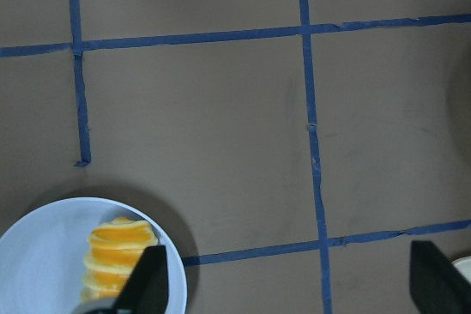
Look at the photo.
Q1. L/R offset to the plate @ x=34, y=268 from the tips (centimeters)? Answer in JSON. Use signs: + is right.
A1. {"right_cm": -24.2}

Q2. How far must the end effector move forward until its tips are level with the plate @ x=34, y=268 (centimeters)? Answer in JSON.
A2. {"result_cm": 23.6}

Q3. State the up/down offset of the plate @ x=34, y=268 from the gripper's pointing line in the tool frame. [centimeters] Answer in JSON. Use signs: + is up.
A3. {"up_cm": -13.6}

